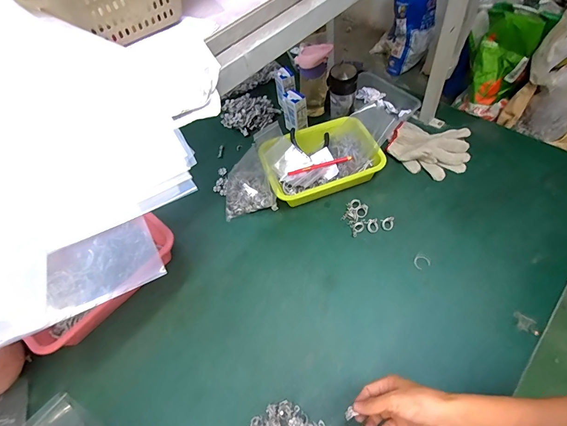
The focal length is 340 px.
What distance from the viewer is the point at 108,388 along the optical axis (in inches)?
24.84

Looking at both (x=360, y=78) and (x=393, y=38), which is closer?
(x=360, y=78)

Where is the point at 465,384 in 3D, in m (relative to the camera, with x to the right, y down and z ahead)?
(0.312, 0.292, 0.568)

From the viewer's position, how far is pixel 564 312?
131.3 centimetres

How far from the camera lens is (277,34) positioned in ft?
1.32

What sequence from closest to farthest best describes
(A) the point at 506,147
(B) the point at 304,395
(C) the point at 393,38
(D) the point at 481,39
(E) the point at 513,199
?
(B) the point at 304,395 < (E) the point at 513,199 < (A) the point at 506,147 < (D) the point at 481,39 < (C) the point at 393,38

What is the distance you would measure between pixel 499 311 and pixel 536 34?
1440mm

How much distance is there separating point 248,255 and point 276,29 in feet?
1.54

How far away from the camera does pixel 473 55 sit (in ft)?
5.49

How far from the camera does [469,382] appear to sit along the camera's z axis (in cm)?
56.6

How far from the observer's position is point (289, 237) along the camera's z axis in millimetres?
760

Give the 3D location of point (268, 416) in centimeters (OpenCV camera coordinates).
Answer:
(-2.3, 33.5, 56.6)

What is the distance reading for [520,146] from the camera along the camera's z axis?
0.83 m

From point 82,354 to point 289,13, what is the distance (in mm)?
688

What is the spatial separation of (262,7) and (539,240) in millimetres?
710

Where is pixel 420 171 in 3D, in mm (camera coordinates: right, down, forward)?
(339, -102, 823)

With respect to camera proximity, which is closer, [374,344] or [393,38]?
[374,344]

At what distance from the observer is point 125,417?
0.61 meters

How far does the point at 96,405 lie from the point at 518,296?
795 millimetres

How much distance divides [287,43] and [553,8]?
173.7cm

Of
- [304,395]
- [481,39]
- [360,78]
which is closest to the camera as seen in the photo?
[304,395]

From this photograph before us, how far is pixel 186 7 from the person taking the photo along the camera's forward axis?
40.8cm

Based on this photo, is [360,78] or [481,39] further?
[481,39]
